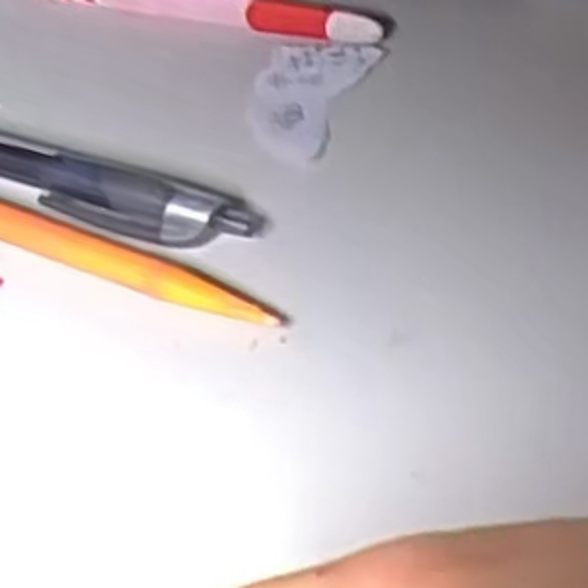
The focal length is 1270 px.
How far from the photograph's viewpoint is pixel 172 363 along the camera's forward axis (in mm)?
290

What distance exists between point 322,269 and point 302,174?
0.032 m

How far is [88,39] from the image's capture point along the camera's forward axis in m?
0.364

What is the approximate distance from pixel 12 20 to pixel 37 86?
31 mm

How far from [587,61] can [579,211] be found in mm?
60

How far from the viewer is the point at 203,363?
0.951ft

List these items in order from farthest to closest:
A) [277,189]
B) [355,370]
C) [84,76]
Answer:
1. [84,76]
2. [277,189]
3. [355,370]

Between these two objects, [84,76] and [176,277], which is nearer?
[176,277]

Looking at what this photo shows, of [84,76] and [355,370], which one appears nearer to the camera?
[355,370]

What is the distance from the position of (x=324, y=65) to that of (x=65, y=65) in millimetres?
72

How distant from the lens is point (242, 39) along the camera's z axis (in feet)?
1.162

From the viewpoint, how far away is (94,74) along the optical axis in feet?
1.162

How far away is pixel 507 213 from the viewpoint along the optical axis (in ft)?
1.013

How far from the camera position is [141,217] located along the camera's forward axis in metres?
0.313

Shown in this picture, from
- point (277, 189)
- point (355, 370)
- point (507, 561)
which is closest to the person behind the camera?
point (507, 561)

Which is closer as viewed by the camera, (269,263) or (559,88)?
(269,263)

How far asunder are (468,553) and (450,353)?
0.109 metres

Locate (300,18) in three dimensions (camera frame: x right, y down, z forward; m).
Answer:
(0.002, -0.075, 0.352)

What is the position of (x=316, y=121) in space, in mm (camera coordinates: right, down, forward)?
(6, -45, 334)

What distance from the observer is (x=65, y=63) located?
35.9cm

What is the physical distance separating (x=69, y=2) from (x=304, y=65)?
0.074 m

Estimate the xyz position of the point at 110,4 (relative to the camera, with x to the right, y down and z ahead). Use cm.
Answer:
(-5.2, -8.1, 36.9)

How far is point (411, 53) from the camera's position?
35.1 centimetres
